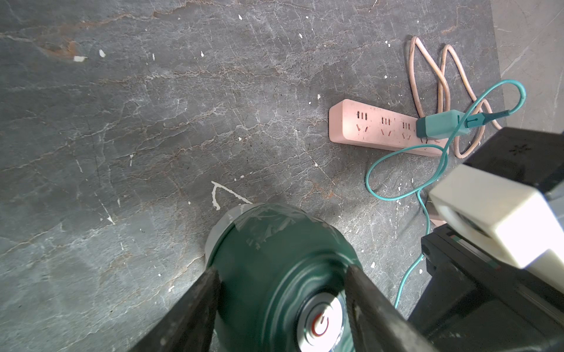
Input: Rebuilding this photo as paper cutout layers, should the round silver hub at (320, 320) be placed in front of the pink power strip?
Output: yes
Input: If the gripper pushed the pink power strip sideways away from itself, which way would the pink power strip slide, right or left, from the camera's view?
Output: right
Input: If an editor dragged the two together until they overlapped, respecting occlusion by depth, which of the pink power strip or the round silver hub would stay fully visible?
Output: the round silver hub
